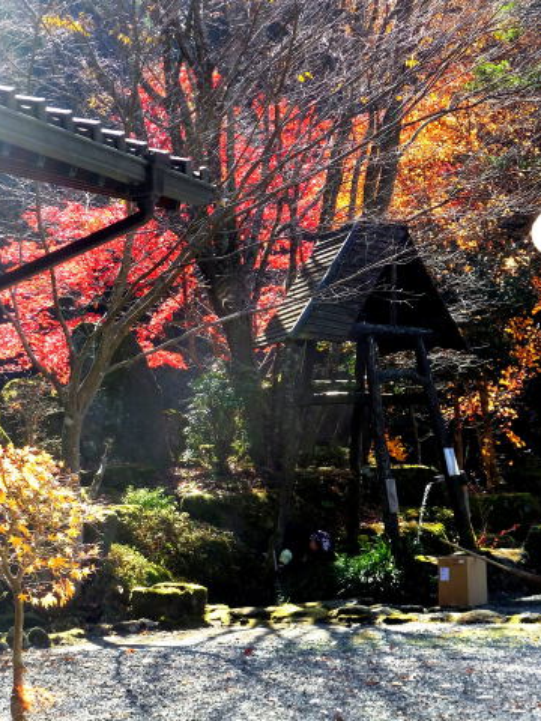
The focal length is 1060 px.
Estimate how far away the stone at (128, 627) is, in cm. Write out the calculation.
Opposite edges: (112, 629), (144, 626)
Physical size ≈ 31.8 cm
Size in pixels = √((144 - 112)² + (629 - 626)²) = 32 px
Distance from the camera = focal length · physical size / size in pixels = 1060 · 31.8 / 32 = 1053.4 cm
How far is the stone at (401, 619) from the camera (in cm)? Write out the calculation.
Opposite edges: (382, 619), (418, 619)
Physical size ≈ 35.4 cm
Size in pixels = 418 - 382 = 36 px
Distance from the camera = focal length · physical size / size in pixels = 1060 · 35.4 / 36 = 1042.3 cm
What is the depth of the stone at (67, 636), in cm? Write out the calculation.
Opposite edges: (50, 641), (86, 634)
Physical size ≈ 33.6 cm
Size in pixels = √((86 - 50)² + (641 - 634)²) = 37 px
Distance from the camera = focal length · physical size / size in pixels = 1060 · 33.6 / 37 = 962.6 cm
